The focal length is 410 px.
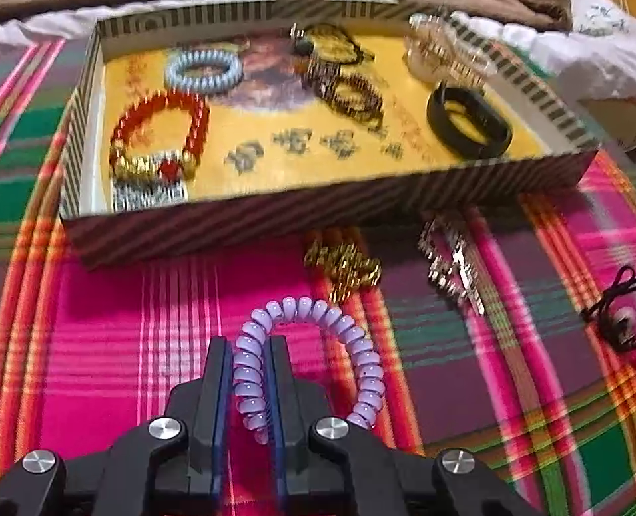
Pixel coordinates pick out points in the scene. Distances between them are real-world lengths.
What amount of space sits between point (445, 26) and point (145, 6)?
16.43 inches

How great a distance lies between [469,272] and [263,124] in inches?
5.63

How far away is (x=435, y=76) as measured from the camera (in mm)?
290

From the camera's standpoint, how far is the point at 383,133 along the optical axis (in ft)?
0.802

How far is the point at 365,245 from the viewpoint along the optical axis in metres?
0.193

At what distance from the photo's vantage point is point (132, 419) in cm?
12.8

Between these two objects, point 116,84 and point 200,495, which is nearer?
point 200,495

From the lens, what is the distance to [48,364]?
0.434 feet

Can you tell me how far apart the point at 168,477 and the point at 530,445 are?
0.481ft

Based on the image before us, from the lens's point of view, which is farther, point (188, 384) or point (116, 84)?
point (116, 84)

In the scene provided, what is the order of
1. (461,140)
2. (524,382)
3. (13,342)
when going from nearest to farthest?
(13,342) < (524,382) < (461,140)

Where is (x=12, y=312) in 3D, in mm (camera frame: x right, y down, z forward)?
(-131, 26, 141)

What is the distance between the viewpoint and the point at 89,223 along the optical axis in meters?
0.139

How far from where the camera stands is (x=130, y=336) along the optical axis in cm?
14.7

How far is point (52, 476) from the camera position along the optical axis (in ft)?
0.182

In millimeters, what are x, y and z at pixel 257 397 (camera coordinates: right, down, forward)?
(-16, 40, 111)

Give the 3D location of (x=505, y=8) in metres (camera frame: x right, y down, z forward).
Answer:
(0.453, -0.551, 0.737)

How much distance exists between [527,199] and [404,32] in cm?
22.6

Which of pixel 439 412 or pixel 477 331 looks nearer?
pixel 439 412

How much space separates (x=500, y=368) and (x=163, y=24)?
33.5 cm

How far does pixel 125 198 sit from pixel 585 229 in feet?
0.914

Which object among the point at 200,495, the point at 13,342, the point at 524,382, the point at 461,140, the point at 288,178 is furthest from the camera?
the point at 461,140

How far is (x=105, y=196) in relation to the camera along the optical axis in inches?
7.31
